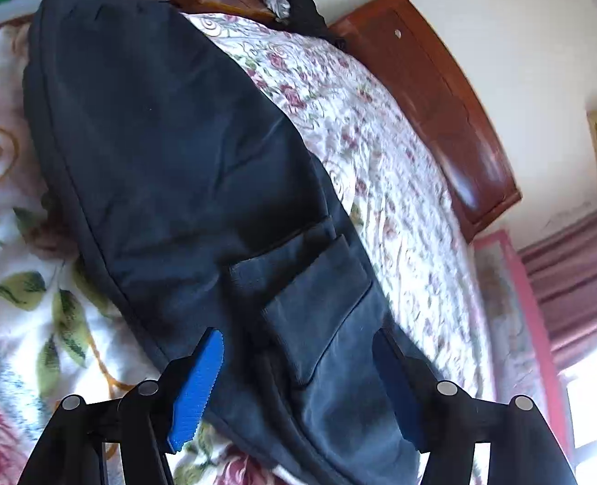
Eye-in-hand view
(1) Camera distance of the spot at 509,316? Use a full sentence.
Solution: The range from the camera to the spot at 509,316 is 126.4 cm.
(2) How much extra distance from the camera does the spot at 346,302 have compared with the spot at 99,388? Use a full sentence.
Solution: The front-to-back separation from the spot at 99,388 back to the spot at 346,302 is 12.0 cm.
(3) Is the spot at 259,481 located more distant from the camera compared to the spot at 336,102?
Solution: no
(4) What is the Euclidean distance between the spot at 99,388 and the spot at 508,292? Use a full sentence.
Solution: The 3D distance between the spot at 99,388 and the spot at 508,292 comes to 191.1 cm.
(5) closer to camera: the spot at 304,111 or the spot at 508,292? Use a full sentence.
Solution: Comparing the spot at 304,111 and the spot at 508,292, the smaller distance from the camera belongs to the spot at 304,111.
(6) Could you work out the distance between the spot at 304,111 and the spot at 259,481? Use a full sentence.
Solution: The estimated distance from the spot at 259,481 to the spot at 304,111 is 50.9 cm.
